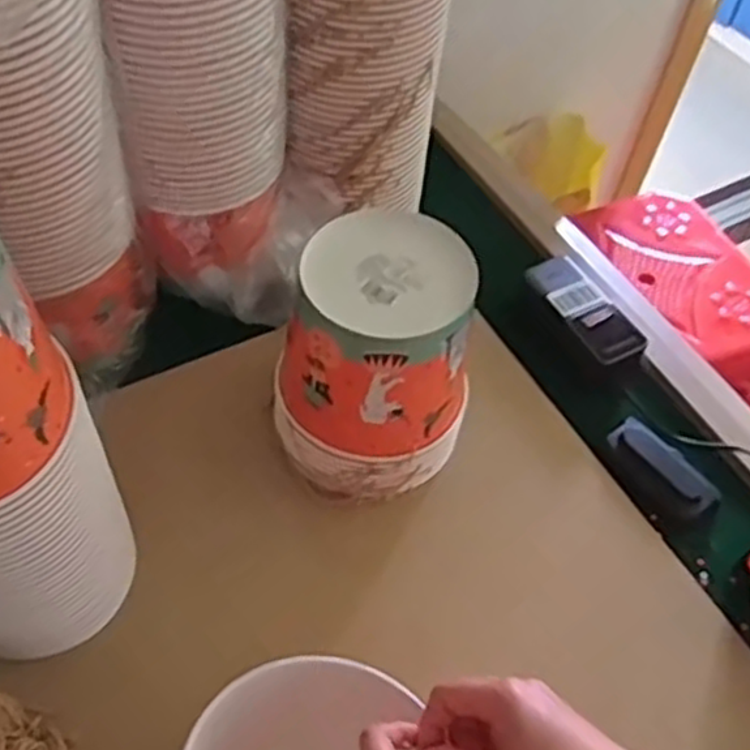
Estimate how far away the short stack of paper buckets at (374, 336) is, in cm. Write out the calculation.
Endpoints: (374, 209), (374, 498)
Real size ≈ 23.3 cm
Apparent size = 498 − 209 = 289 px
Focal length ≈ 840 px
Depth = focal length × real size ÷ apparent size = 840 × 23.3 ÷ 289 = 67.7 cm
